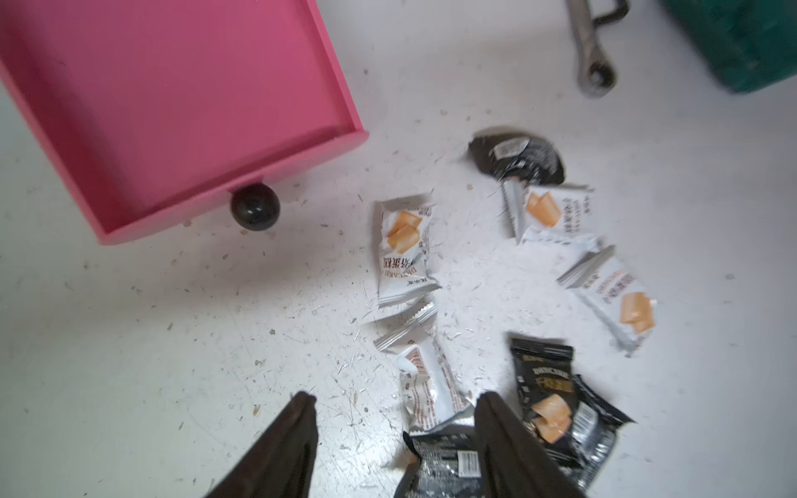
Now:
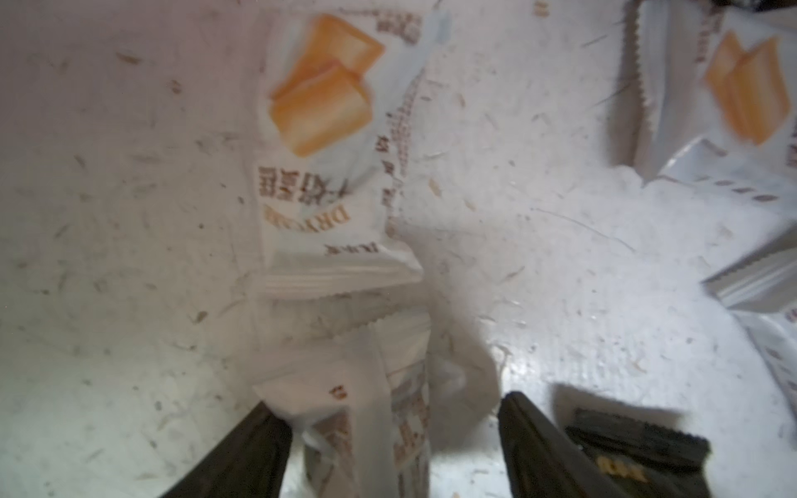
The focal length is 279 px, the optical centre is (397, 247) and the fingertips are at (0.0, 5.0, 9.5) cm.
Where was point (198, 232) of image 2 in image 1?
[351, 285]
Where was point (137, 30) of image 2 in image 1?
[325, 215]
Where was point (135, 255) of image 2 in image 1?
[327, 298]
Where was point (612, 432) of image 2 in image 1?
[529, 348]
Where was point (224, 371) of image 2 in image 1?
[364, 343]
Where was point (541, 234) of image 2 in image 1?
[485, 269]
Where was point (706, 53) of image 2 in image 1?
[525, 200]
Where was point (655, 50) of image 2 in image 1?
[512, 198]
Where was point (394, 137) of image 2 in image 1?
[424, 241]
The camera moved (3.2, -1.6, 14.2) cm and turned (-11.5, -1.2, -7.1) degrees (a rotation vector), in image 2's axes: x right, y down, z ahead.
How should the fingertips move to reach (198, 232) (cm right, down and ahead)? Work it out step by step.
Same point in image 1: (351, 285)
Lens distortion: small
With the camera's turn undone = (351, 285) rotated by (11.5, 1.2, 7.1) degrees = (356, 223)
Parallax in x = 356 - 198 = 158 px
Pixels from centre = 356 - 397 = -41 px
Depth = (focal length * move right - pixels from centre * move ahead) / parallax = (279 * 3.2 - (-41) * 14.2) / 158 = (892.8 - (-582.2)) / 158 = 1475 / 158 = 9.3 cm
Right of the camera = (x - centre x) * depth / focal length = (198 - 397) * 9.3 / 279 = -6.6 cm
Down from the camera = (y - centre y) * depth / focal length = (232 - 247) * 9.3 / 279 = -0.5 cm
Offset = (right, down, depth) - fingertips = (-6.6, -0.5, 9.3) - (0.0, 5.0, 9.5) = (-6.6, -5.5, -0.2) cm
Would closing now pinch that exact spot? no
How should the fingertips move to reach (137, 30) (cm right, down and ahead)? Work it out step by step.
Same point in image 1: (325, 215)
Lens distortion: small
With the camera's turn undone = (325, 215) rotated by (11.5, 1.2, 7.1) degrees = (336, 148)
Parallax in x = 336 - 137 = 199 px
Pixels from centre = 336 - 397 = -61 px
Depth = (focal length * move right - pixels from centre * move ahead) / parallax = (279 * 3.2 - (-61) * 14.2) / 199 = (892.8 - (-866.2)) / 199 = 1759 / 199 = 8.8 cm
Right of the camera: about -8.3 cm
Down from the camera: about -6.5 cm
Offset = (right, down, depth) - fingertips = (-8.3, -6.5, 8.8) - (0.0, 5.0, 9.5) = (-8.3, -11.5, -0.7) cm
Would closing now pinch that exact spot? no
